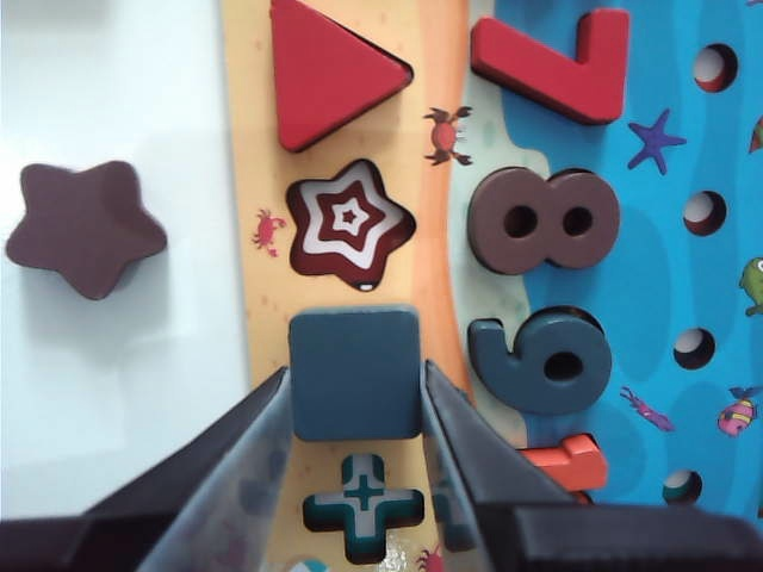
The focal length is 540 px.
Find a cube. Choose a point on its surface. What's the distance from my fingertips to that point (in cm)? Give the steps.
Where the fingertips would meet: at (356, 380), depth ≈ 13.7 cm
Cube: at (355, 372), depth ≈ 13.4 cm
Ahead = object depth - fingertip depth = 13.4 - 13.7 = -0.3 cm
Right of the fingertips ≈ 0.0 cm
Down from the fingertips ≈ -0.3 cm
Total distance = sqrt(ahead^2 + right^2 + down^2) = sqrt((-0.3)^2 + 0.0^2 + (-0.3)^2) = 0.4 cm
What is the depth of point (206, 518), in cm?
8.8
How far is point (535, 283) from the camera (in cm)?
15.0
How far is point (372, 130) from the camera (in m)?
0.140
